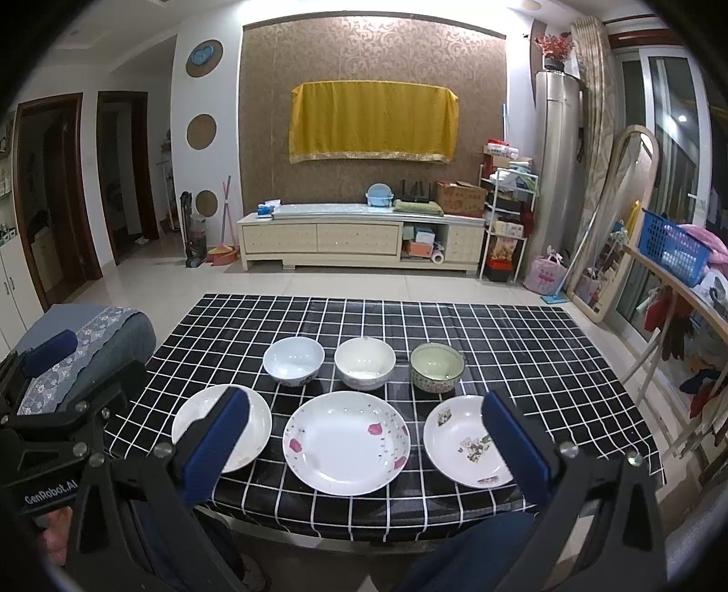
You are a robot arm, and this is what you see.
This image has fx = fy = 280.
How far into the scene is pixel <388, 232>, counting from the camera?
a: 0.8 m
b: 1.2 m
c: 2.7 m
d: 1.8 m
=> d
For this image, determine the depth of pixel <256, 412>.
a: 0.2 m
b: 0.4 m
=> b
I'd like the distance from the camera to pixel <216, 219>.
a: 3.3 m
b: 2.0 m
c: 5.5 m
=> b
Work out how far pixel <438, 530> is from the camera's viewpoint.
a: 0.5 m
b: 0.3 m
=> b
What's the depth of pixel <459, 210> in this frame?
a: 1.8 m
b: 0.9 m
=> a
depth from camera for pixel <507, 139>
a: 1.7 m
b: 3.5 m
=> a
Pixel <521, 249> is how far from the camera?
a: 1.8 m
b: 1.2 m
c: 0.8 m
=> a
